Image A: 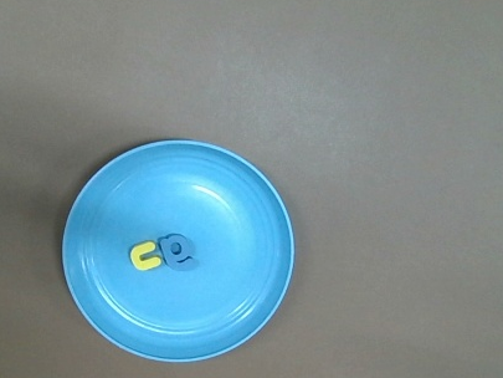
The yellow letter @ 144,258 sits 42 centimetres from the camera.
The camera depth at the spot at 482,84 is 45 centimetres.
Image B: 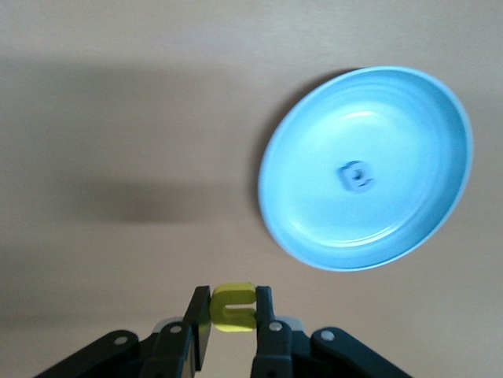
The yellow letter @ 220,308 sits 15 centimetres from the camera.
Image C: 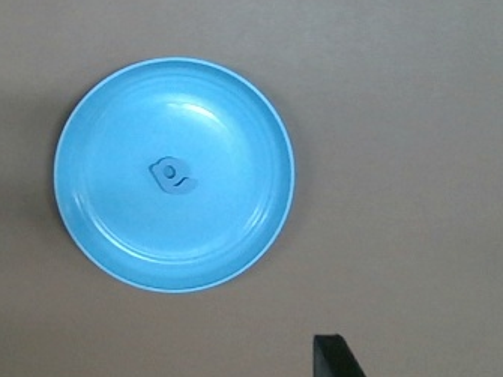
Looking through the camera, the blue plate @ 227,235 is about 51 centimetres away.
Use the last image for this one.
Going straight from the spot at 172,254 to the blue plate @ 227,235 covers 5 centimetres.
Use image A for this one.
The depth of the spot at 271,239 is 43 centimetres.
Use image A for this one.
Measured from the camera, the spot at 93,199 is 40 centimetres away.
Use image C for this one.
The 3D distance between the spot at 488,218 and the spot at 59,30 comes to 41 centimetres.
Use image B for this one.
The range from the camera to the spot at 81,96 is 24 centimetres.
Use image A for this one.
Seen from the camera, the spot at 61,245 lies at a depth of 41 centimetres.
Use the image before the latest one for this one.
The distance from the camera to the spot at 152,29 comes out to 23 centimetres.
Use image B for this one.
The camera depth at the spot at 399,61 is 26 centimetres.
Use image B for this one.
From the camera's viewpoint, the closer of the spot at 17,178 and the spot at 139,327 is the spot at 17,178.
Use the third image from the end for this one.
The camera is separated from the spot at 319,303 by 46 centimetres.
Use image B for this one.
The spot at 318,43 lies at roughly 25 centimetres from the camera.
